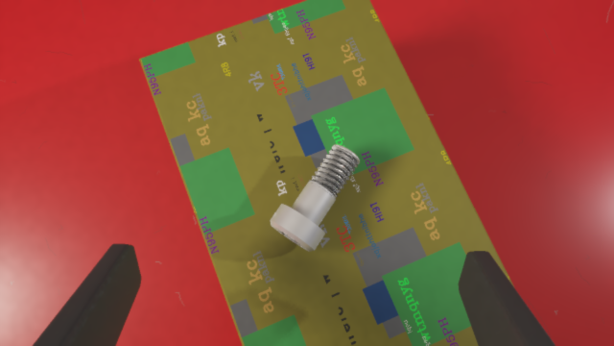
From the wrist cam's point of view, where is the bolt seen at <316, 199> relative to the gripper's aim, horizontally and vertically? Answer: 0.2 inches to the right and 0.2 inches up
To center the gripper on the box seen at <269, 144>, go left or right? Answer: left
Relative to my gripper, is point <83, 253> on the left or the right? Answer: left
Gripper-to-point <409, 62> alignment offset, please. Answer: 2.4 inches to the right and 0.5 inches up
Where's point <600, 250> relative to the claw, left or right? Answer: right
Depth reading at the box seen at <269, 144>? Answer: 6.4 inches
